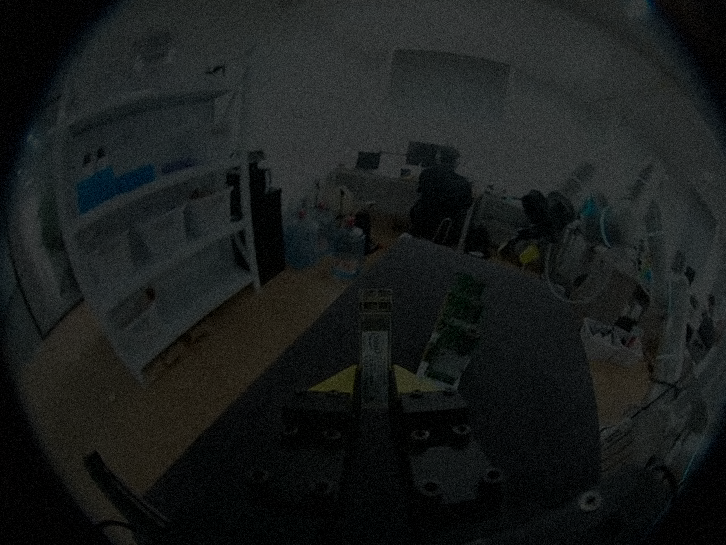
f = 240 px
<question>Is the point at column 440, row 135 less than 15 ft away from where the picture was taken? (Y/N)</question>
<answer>Y</answer>
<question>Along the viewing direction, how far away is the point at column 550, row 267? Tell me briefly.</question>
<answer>It's roughly 7.8 ft from the lens.</answer>
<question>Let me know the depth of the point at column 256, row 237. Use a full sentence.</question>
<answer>The camera is 5.2 ft from the point at column 256, row 237.</answer>
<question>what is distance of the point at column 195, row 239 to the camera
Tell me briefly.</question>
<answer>That's 3.5 ft.</answer>
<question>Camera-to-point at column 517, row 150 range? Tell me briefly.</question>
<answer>That's 7.4 ft.</answer>
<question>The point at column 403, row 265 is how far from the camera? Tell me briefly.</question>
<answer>I'd say 2.4 ft.</answer>
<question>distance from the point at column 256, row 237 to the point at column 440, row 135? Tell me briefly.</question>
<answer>Around 8.3 ft, point to point.</answer>
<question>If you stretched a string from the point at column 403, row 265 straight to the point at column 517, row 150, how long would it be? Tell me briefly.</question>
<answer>Somewhere around 9.0 ft.</answer>
